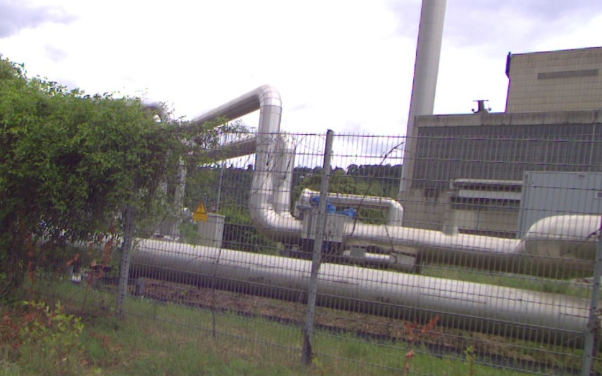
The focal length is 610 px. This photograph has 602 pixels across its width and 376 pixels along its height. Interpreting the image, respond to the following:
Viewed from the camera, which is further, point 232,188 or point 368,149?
point 232,188

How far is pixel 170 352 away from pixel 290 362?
134 cm

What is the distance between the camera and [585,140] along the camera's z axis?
583cm

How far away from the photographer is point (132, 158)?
7057 mm

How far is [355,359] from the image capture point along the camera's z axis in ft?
23.3

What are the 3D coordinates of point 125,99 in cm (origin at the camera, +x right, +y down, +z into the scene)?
(-218, -107, 751)

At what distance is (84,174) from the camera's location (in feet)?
24.5

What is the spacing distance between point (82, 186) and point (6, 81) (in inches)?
105

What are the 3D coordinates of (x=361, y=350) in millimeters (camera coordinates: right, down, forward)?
(697, 1844, 7277)

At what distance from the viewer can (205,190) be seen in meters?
7.15

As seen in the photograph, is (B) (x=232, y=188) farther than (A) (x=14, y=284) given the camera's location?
No

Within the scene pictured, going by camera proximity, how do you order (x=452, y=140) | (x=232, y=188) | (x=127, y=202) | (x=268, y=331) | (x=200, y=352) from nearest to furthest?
1. (x=452, y=140)
2. (x=200, y=352)
3. (x=232, y=188)
4. (x=127, y=202)
5. (x=268, y=331)

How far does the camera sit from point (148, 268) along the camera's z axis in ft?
38.2

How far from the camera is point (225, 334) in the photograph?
7.39m

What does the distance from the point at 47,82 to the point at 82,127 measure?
0.93m

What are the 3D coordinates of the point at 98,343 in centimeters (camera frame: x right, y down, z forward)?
(-225, 166, 647)

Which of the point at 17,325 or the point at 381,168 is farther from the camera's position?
the point at 17,325

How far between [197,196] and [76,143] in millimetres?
1714

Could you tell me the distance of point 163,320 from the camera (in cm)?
755

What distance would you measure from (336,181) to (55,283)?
4460mm

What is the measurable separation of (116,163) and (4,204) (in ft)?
7.26

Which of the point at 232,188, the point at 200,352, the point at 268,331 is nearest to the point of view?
the point at 200,352

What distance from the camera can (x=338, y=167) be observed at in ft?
21.6
